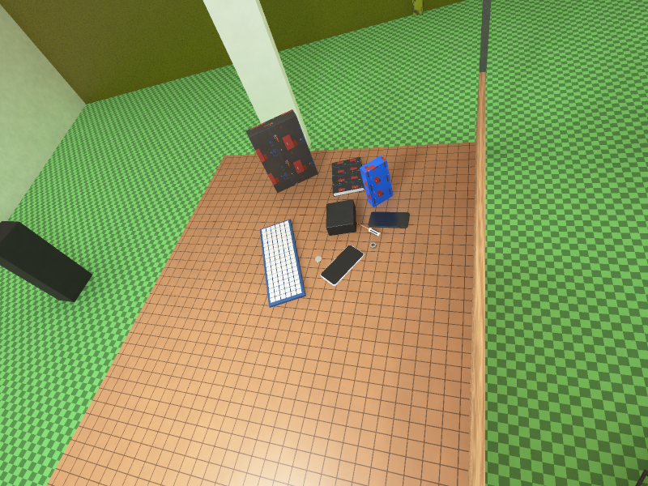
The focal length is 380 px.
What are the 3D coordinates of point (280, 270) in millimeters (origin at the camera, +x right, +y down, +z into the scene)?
(-154, 96, 1359)

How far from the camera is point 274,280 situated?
4.393ft

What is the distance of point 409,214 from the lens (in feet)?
4.482

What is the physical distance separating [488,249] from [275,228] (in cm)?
125.7

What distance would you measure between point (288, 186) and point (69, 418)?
187.6 centimetres

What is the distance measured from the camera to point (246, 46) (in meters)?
2.489

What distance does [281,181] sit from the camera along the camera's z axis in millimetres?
1594

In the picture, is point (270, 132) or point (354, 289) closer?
point (354, 289)

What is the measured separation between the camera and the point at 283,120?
4.631 ft

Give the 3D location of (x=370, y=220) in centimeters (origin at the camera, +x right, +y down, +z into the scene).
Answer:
(17.0, -8.1, 139.5)

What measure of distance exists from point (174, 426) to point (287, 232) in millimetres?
736

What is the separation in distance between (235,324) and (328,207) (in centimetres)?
53.4

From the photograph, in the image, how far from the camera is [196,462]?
1.059 meters

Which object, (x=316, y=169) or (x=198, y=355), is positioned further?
(x=316, y=169)

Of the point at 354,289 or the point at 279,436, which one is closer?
the point at 279,436

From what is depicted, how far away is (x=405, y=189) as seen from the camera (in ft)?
4.765

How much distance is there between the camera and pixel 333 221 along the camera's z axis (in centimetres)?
138.5
